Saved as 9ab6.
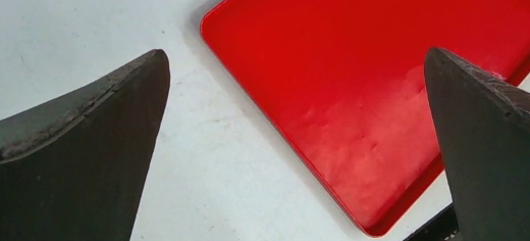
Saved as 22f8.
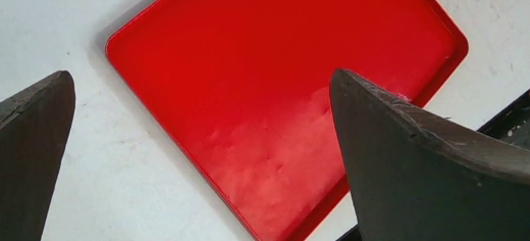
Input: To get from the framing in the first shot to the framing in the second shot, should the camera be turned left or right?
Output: right
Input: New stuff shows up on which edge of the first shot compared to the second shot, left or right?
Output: left
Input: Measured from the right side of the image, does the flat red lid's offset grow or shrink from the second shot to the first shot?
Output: shrink
